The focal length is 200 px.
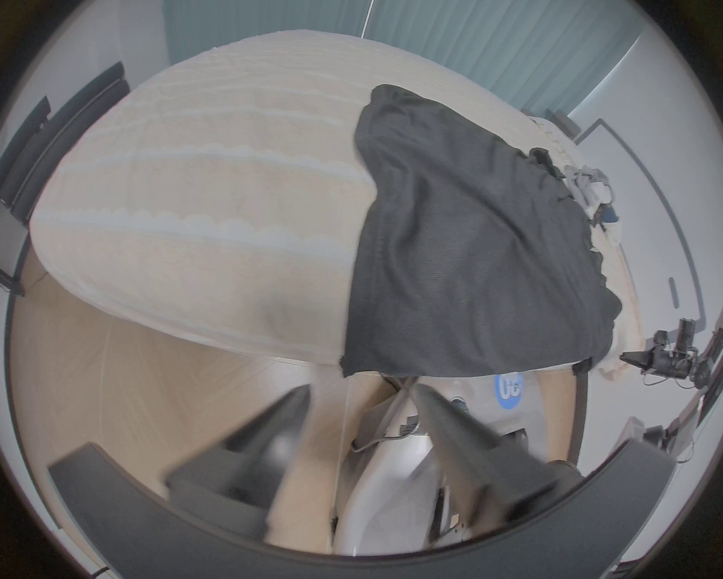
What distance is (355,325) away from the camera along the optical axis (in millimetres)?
118

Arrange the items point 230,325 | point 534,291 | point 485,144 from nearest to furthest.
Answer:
point 230,325
point 534,291
point 485,144

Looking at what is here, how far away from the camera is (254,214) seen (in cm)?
11.4

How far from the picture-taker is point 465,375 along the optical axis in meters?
0.142

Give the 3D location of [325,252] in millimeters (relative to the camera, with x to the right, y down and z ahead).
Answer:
(-21, -23, 120)

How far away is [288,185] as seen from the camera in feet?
0.417

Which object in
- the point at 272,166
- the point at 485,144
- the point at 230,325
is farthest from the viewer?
the point at 485,144

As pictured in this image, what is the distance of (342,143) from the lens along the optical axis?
0.515ft

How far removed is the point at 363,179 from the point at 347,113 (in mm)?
118

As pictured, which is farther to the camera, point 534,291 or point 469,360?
point 534,291

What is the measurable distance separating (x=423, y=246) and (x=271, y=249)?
10.1cm

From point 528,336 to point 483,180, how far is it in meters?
0.173

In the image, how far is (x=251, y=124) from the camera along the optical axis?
0.453 feet

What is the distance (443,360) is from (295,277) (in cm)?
11.3

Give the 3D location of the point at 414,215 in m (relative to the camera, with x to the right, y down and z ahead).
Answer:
(0.041, -0.057, 0.140)

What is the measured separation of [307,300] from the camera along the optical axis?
0.114 m

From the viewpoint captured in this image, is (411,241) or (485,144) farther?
(485,144)

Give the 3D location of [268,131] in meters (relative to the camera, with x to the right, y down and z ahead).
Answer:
(-0.085, -0.147, 0.141)

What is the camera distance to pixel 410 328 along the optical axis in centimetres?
12.3

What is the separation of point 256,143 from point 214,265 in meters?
0.116

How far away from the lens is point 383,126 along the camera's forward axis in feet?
0.587

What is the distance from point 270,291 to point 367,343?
0.066m

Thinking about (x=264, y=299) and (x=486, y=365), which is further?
(x=486, y=365)
